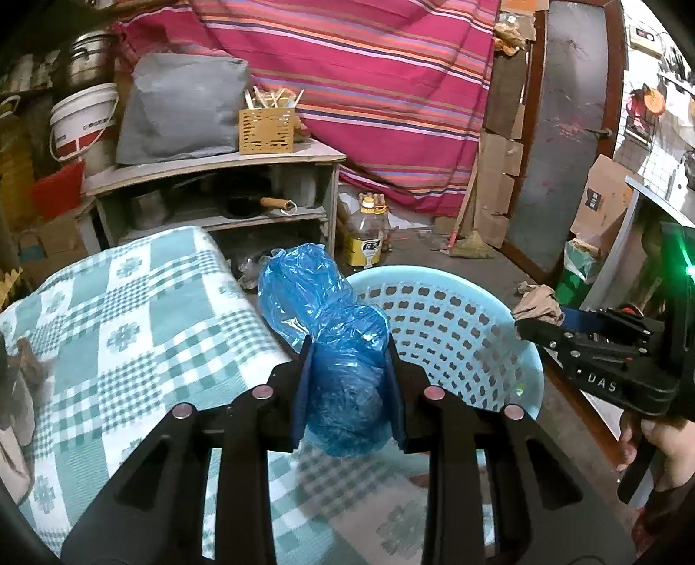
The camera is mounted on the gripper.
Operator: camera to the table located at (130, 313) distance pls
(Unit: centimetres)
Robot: About 24.6 centimetres
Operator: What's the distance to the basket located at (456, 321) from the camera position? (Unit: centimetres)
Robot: About 34.6 centimetres
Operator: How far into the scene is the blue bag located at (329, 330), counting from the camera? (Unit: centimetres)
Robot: About 11.9 centimetres
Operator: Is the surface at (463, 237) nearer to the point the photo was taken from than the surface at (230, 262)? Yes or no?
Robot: No
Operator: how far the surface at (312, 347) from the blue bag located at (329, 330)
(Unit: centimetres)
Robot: About 1.2 centimetres
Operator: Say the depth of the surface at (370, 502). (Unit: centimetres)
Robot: About 13.3 centimetres
